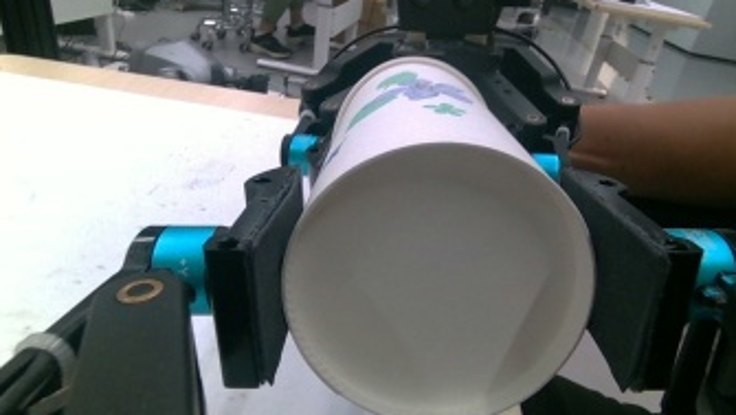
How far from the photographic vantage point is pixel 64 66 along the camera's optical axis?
1.950ft

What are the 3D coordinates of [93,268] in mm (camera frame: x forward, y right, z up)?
(277, -156, -35)

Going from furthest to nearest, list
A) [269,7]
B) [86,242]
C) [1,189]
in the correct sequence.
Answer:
1. [269,7]
2. [1,189]
3. [86,242]

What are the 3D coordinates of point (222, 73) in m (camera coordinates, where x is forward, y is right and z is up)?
(1.966, -0.592, 0.550)

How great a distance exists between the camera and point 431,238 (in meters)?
0.079

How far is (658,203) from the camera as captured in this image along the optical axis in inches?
13.31

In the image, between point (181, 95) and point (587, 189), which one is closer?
point (587, 189)

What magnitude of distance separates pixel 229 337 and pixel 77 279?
0.235 metres

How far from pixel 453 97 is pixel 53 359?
3.43 inches

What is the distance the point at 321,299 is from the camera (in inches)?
3.27

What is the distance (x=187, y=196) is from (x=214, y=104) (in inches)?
8.86

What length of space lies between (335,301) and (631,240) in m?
0.051

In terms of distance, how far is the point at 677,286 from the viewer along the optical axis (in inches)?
2.74

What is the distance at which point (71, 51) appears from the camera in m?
2.335

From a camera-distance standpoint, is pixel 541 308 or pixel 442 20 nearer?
pixel 541 308

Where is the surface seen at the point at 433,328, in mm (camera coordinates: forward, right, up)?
(83, 12, -21)

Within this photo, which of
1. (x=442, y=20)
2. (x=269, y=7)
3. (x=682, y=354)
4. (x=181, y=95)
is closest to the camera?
(x=682, y=354)

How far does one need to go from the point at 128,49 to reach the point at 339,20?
1.172 metres

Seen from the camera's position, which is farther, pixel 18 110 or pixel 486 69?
pixel 18 110

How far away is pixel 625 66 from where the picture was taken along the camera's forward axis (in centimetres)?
294.9

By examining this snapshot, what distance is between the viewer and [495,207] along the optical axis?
77 mm

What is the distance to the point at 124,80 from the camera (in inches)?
22.73

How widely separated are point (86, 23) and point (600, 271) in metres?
3.045
